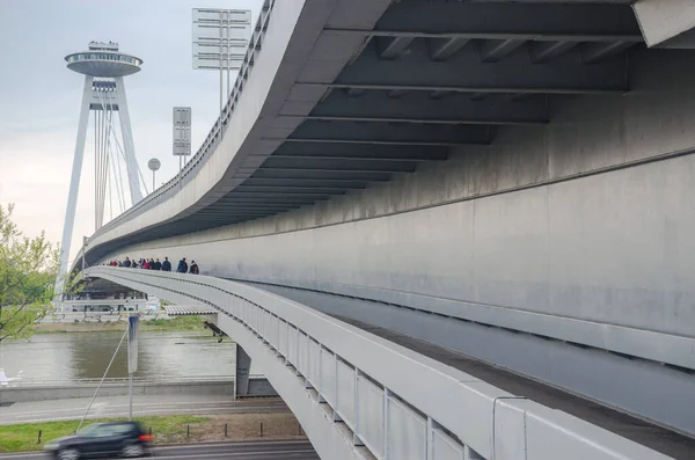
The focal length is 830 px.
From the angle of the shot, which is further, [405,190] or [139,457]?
[139,457]

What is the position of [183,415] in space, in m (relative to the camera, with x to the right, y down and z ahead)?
(-6.47, 7.32, 32.94)

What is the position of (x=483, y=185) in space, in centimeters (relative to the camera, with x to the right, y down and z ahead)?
(200, -65, 1223)

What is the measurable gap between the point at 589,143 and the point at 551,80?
100cm

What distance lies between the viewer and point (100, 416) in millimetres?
33125

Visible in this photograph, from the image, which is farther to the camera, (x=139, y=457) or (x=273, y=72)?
(x=139, y=457)

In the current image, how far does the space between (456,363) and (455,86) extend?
298 centimetres

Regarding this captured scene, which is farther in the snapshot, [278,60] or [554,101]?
[554,101]

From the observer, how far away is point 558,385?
8.69 metres

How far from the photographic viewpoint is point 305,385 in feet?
29.3

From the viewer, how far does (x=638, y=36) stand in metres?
6.50

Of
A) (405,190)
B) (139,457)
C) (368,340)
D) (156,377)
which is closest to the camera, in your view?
(368,340)

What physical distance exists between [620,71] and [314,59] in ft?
10.1

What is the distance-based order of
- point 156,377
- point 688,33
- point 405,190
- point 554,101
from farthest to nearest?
point 156,377 > point 405,190 > point 554,101 > point 688,33

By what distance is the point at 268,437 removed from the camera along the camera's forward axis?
28.8 m

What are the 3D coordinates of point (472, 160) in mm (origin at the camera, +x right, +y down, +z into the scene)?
(1900, -1060, 12727)

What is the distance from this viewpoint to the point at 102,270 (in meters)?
63.9

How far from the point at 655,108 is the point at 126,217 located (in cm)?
4795

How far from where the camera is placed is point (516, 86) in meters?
8.28

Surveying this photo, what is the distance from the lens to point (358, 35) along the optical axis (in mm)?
6375

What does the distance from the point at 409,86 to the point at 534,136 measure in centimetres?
286

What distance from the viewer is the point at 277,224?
30953 mm

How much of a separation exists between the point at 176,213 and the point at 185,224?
824cm
